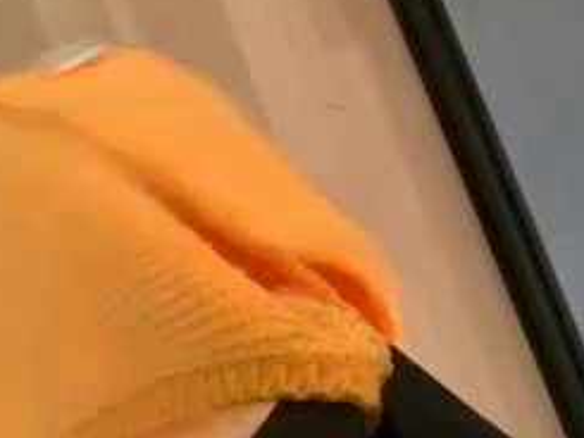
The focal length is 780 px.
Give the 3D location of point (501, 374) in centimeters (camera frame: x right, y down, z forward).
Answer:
(11.1, 8.3, 40.7)

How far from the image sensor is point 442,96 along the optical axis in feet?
1.41

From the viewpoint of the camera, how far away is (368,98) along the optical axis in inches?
16.63

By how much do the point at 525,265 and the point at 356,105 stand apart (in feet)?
0.40

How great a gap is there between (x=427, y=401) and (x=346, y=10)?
1.227 ft

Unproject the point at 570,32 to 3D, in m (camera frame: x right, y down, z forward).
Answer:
(0.588, -0.392, 1.656)

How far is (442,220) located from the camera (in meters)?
0.42

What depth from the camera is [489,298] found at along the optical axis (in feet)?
1.37

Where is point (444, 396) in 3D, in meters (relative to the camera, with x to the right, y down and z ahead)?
(0.017, 0.020, 0.085)

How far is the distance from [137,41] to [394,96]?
0.14 metres

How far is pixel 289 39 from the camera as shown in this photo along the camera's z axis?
0.41 m

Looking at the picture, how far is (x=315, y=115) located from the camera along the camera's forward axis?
1.342ft

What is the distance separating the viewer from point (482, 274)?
1.374 feet

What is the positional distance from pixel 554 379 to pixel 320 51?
0.704 feet

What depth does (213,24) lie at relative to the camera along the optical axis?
402 millimetres

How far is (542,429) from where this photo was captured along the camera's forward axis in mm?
406
